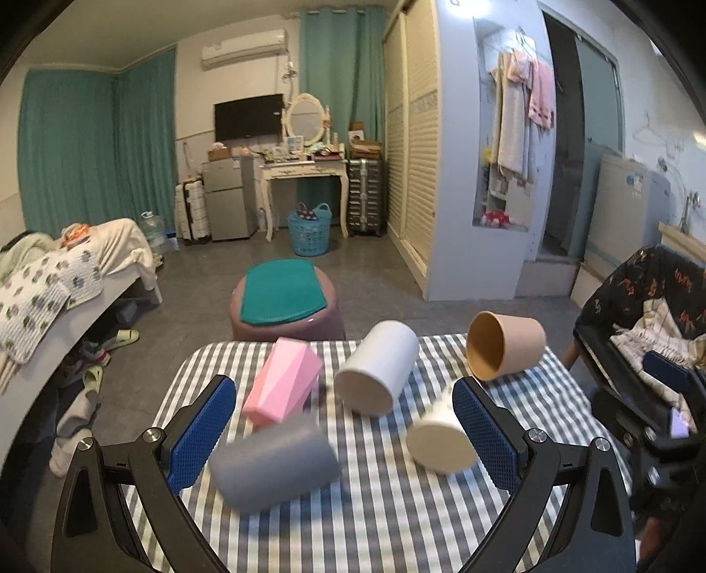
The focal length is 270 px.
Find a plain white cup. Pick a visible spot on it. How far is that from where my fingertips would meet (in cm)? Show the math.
Where the fingertips would meet: pixel (342, 373), depth: about 13.1 cm
Plain white cup: pixel (375, 366), depth: about 26.1 cm
Ahead = object depth - fingertip depth = 26.1 - 13.1 = 13.0 cm
Right of the fingertips: about 3.2 cm
Down from the fingertips: about 2.8 cm
Distance = sqrt(ahead^2 + right^2 + down^2) = sqrt(13.0^2 + 3.2^2 + 2.8^2) = 13.7 cm
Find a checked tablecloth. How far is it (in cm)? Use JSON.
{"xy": [397, 506], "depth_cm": 19.0}
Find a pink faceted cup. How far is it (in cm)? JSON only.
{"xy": [284, 381], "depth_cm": 26.6}
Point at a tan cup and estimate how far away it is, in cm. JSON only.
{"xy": [507, 346], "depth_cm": 26.7}
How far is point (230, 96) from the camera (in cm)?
199.6
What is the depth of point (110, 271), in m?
0.980
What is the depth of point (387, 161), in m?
2.290
